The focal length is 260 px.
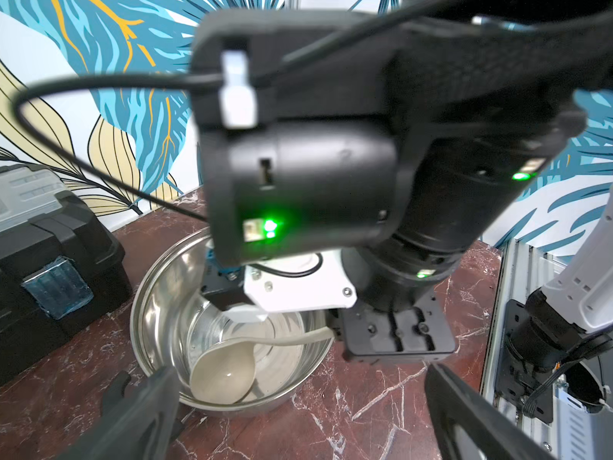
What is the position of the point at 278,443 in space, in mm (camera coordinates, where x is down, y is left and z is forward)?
(252, 35, 323)

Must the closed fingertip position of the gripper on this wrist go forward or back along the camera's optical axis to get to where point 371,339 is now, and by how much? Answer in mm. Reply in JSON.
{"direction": "forward", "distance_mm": 49}

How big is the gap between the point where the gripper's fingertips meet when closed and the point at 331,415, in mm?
319

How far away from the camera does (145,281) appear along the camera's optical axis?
32.0cm

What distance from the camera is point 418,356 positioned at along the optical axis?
14.6 centimetres

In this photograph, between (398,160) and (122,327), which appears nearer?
(398,160)

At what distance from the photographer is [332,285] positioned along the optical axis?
152mm

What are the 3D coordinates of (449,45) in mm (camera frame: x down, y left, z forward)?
(-37, -31, 56)

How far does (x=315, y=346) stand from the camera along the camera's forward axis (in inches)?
13.34

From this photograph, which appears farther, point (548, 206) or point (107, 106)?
point (548, 206)

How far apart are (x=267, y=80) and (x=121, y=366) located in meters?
0.457

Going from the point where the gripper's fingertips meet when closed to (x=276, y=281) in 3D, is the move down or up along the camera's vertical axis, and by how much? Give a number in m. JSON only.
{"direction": "up", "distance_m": 0.021}

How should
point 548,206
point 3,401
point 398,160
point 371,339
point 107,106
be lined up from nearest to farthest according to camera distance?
point 398,160, point 371,339, point 3,401, point 107,106, point 548,206

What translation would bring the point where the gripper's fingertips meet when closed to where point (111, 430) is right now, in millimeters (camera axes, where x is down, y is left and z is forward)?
(-4, 46, -33)

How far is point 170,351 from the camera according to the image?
348 mm

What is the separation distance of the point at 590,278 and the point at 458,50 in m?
0.386

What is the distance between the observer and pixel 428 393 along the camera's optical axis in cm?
9.6

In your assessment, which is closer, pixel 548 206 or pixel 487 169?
pixel 487 169

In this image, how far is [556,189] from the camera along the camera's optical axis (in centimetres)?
57.2

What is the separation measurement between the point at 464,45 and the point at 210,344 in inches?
17.38

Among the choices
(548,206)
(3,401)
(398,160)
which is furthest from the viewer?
(548,206)

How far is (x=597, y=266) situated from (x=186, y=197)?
2.393 ft

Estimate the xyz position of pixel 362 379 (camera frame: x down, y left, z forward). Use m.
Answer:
(0.210, -0.083, 0.389)

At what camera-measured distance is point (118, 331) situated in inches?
15.67

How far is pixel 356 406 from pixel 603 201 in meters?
0.640

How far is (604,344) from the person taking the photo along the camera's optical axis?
0.333 meters

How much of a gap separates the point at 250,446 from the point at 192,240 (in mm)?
266
